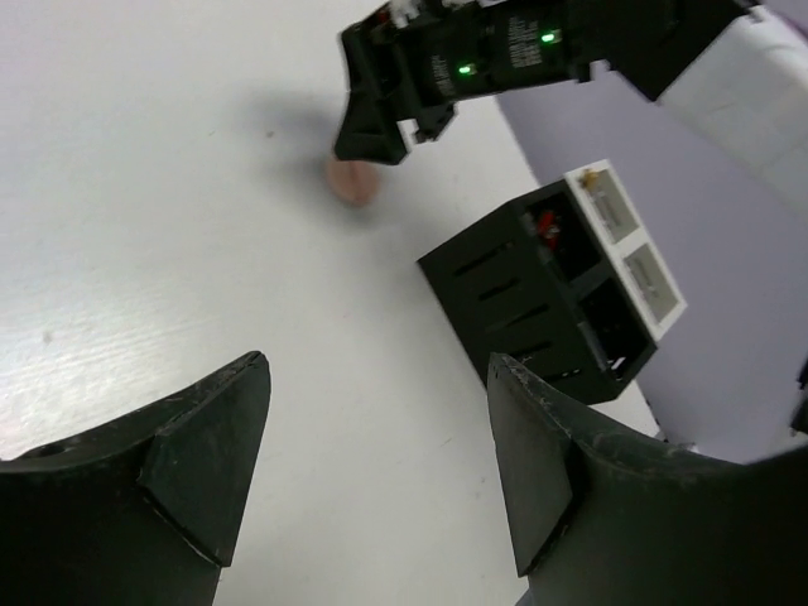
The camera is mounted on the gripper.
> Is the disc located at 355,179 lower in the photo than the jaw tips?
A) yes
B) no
B)
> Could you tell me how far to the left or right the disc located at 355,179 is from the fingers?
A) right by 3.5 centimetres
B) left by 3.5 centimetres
B)
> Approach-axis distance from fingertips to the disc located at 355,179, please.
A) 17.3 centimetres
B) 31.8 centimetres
B)
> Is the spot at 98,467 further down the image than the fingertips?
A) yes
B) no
A)
